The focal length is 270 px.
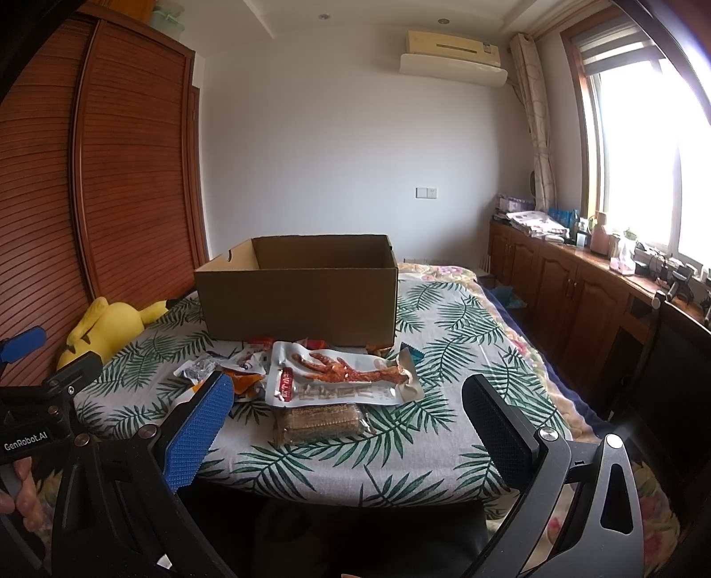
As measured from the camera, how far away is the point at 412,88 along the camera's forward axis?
5.703ft

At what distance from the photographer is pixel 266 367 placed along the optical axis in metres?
0.348

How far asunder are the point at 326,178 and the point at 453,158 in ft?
3.526

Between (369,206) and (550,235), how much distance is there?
142.1 cm

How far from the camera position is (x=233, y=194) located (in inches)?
86.02

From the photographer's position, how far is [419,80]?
5.580 feet

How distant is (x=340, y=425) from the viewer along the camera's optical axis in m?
0.249

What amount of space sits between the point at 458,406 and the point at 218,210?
8.329 feet

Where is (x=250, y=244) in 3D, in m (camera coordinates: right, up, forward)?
(-0.222, 0.115, 0.585)

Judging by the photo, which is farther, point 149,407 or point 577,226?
point 577,226

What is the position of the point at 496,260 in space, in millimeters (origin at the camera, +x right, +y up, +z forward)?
(1251, 293, 2052)

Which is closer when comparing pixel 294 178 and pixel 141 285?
pixel 141 285

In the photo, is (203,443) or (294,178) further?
(294,178)

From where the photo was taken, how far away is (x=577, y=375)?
1016mm

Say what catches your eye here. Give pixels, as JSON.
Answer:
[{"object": "large clear-and-silver chicken-foot packet", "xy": [341, 377]}, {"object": "clear-wrapped brown biscuit block", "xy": [320, 420]}]

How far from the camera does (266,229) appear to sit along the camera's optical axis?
2302mm

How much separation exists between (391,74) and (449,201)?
121.5 centimetres

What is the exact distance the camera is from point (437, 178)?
6.682ft
